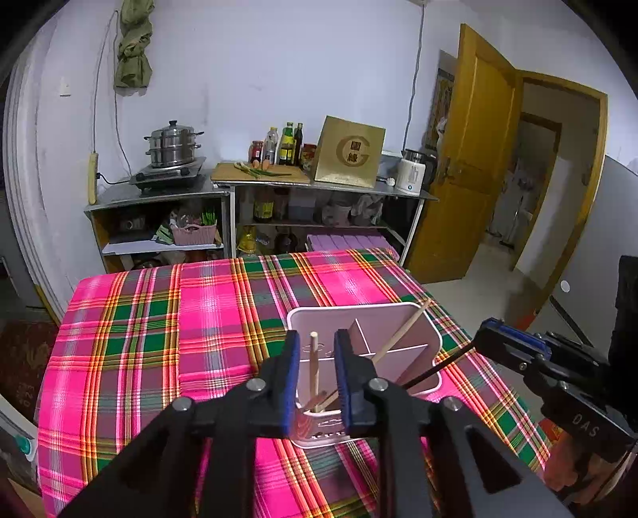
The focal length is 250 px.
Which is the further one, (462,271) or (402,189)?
(462,271)

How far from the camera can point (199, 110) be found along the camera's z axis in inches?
40.50

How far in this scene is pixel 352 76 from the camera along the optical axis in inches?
43.97

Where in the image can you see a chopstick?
(314,371)

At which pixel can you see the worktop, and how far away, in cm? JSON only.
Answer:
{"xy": [160, 339], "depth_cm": 31.6}

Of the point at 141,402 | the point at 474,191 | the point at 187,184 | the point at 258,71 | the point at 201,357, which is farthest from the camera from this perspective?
the point at 474,191

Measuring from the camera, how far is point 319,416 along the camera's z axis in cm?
17.5

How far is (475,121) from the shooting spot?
1.065m

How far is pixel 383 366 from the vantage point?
0.763 ft

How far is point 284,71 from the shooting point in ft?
3.368

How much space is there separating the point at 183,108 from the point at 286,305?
131.9 centimetres

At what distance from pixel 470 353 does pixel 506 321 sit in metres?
1.767

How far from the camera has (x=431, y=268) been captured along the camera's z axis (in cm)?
169.8

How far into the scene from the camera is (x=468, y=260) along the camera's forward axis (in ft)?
6.068

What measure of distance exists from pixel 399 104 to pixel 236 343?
5.530 ft

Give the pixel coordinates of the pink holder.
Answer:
[423,319]

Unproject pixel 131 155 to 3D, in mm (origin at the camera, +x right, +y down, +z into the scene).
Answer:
(-1089, -700, 1024)

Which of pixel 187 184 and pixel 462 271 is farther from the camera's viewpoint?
pixel 462 271

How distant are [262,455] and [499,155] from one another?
206.5 centimetres

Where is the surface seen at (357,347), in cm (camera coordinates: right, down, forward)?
(4.3, 7.4, 23.8)
